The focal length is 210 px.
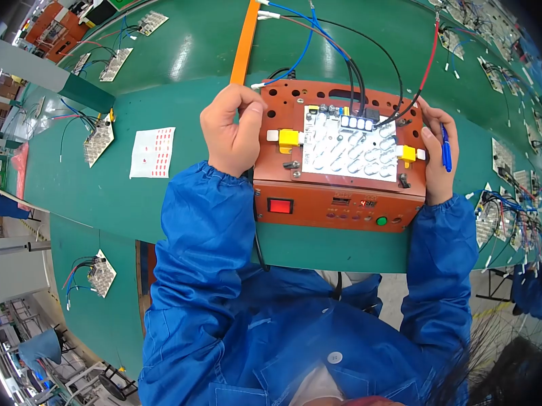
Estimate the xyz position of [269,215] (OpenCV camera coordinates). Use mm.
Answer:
(-3, 19, 308)

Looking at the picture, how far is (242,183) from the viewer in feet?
0.879

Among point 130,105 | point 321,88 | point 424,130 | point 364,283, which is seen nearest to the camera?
point 424,130

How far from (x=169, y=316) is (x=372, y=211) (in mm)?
334

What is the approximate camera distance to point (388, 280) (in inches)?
41.24

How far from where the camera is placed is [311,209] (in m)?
0.290

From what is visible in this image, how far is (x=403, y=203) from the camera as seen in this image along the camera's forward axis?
253mm

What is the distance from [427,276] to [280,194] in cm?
29.1

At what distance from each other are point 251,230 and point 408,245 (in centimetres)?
27.8

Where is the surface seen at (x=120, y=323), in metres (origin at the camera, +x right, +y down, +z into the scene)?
(-0.426, 0.345, 0.401)

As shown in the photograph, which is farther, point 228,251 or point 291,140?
point 228,251

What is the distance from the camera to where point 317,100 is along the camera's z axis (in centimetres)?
25.9

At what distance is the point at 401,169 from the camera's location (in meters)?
0.236

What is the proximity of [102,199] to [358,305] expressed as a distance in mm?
689

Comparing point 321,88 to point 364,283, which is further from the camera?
point 364,283

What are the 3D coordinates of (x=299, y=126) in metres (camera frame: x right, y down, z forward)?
(0.038, -0.101, 0.260)

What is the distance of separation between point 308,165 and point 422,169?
0.579 ft

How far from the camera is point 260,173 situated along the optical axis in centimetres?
26.6

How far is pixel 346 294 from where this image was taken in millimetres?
477

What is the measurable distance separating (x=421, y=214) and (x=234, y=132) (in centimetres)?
30.2

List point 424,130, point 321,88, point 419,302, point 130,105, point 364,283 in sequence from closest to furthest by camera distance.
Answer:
point 424,130 < point 321,88 < point 419,302 < point 130,105 < point 364,283

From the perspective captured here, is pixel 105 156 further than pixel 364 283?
No

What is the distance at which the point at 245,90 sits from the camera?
19.7cm
